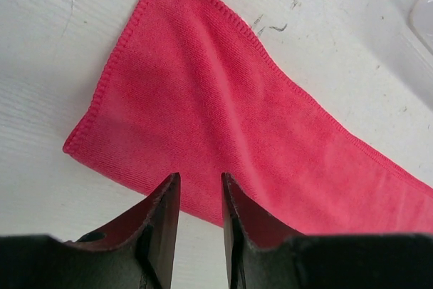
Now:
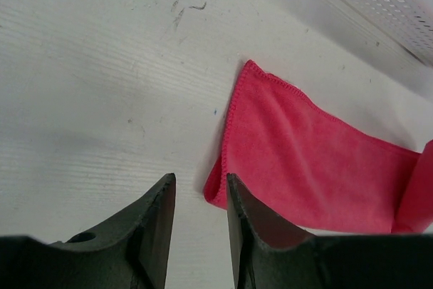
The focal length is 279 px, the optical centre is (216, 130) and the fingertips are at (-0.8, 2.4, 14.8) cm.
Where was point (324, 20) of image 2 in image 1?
[398, 58]
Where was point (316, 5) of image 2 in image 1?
[394, 42]
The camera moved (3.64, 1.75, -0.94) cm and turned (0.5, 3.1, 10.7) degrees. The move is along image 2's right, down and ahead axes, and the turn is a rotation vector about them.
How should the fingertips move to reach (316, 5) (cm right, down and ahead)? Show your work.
Same point in image 1: (394, 42)
Lens distortion: small
With the camera's turn undone = (394, 42) rotated by (-0.5, -3.1, -10.7) degrees = (355, 18)
Shift in x = 355 - 316 = 39 px
Pixels from centre = 355 - 216 = 139 px
Depth = (focal length * move right - pixels from centre * move ahead) / shift = (279 * 3.64 - 139 * (-0.94)) / 39 = (1015.56 - (-130.66)) / 39 = 1146.22 / 39 = 29.4 cm
Right of the camera: about 10.7 cm
Down from the camera: about -13.3 cm
From the fingertips = (right, down, depth) - fingertips = (10.7, -13.3, 29.4) - (-0.8, 2.4, 14.8) = (11.5, -15.7, 14.6) cm
Between the fingers? no
